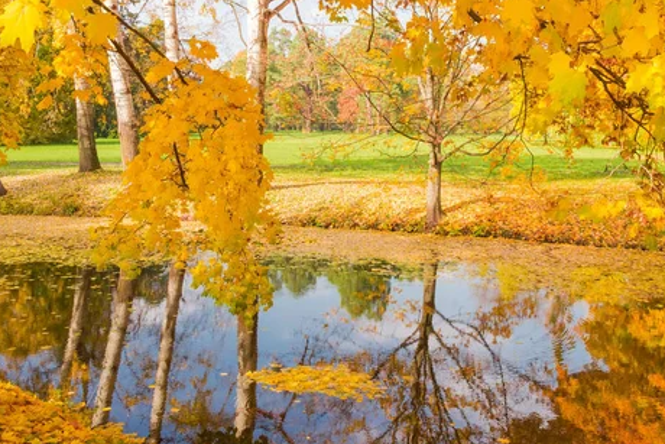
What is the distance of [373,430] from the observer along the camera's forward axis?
16.1ft

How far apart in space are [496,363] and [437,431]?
1695mm

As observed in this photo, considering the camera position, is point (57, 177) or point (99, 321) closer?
point (99, 321)

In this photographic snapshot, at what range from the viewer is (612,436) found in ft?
15.8

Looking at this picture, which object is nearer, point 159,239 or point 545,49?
point 545,49

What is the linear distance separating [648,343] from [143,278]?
6.91 m

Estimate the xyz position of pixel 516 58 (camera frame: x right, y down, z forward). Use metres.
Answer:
(0.99, -0.88, 3.49)

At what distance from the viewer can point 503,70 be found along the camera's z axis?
130 inches

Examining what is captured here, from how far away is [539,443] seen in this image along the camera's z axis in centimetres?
471

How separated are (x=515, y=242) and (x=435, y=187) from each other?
1.88m

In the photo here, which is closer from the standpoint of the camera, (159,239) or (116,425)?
(116,425)

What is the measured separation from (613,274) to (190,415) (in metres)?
7.32

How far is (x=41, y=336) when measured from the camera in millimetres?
7122

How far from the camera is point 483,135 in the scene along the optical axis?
39.4ft

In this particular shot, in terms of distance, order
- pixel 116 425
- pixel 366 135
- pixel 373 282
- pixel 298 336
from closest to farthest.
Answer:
pixel 116 425 → pixel 298 336 → pixel 373 282 → pixel 366 135

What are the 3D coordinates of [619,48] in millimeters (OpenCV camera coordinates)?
(1053, -636, 2372)

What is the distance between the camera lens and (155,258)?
1150 cm

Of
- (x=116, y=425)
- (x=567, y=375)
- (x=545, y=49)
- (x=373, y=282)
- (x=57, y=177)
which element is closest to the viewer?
(x=545, y=49)

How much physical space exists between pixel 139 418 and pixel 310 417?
1.31 m

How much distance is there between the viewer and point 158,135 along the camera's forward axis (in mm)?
5260

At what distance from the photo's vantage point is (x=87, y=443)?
4.29 metres

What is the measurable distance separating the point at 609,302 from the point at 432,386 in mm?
3850

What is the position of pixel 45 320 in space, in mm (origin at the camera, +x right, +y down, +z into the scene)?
(-3309, 1133, 7767)
